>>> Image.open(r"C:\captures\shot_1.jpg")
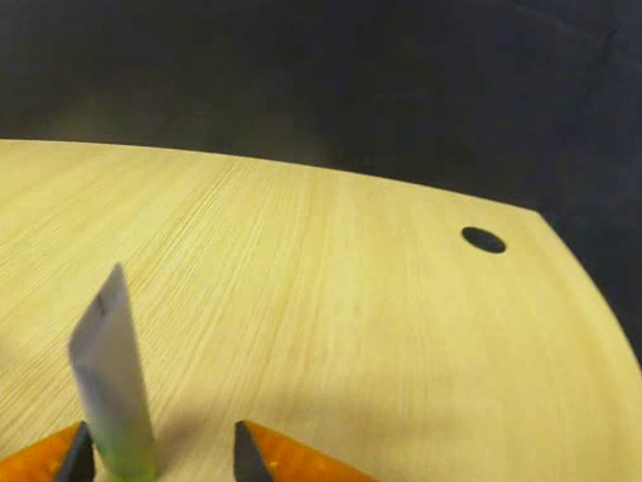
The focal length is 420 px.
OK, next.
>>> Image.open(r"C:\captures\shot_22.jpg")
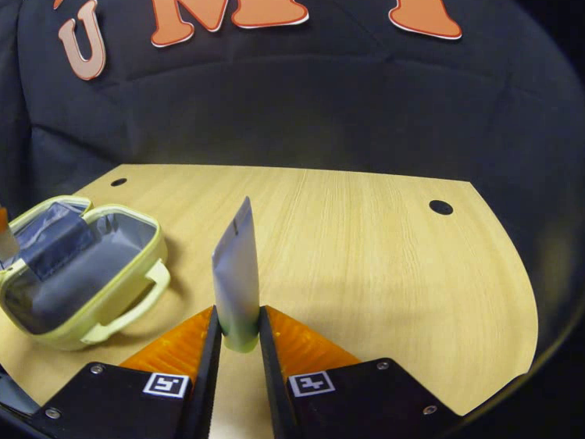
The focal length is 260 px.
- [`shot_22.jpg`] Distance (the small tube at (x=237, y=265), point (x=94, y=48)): 775 millimetres
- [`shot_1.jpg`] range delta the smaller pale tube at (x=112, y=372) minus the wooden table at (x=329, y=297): -197 millimetres
